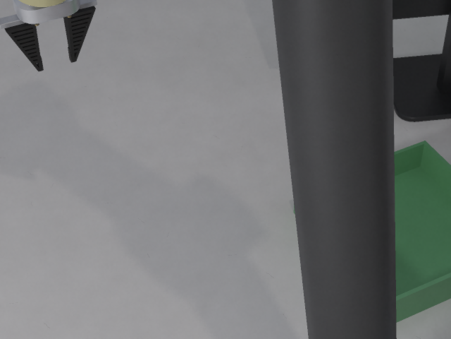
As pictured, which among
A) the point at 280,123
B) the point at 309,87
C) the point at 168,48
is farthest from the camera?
the point at 168,48

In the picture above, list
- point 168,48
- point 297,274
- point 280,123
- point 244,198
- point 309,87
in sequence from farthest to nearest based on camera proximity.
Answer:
point 168,48 → point 280,123 → point 244,198 → point 297,274 → point 309,87

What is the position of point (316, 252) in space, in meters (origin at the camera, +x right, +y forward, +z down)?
(0.067, 0.592, 0.061)

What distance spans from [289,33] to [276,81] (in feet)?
2.963

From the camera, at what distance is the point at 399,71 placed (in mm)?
1382

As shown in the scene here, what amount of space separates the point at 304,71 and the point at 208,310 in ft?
1.938

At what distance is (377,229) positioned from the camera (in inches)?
22.62

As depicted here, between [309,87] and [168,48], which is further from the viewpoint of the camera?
[168,48]

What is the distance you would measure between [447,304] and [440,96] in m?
0.426

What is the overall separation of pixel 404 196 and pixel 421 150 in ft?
0.256

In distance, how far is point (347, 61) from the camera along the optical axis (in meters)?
0.487

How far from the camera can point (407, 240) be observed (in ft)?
3.627

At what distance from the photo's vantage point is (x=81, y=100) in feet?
4.491

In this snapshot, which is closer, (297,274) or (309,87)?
(309,87)

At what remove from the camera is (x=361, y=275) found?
0.594 metres

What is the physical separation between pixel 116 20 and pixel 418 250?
0.773m

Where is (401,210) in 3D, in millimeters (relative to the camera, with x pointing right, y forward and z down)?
(252, 1149, 58)

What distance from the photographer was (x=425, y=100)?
1320mm

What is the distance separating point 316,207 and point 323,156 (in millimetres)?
48

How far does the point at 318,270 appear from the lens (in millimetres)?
603

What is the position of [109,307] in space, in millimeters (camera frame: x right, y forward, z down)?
(-151, 1042, 179)

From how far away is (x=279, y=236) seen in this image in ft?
3.683

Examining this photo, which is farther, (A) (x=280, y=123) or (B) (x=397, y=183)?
(A) (x=280, y=123)
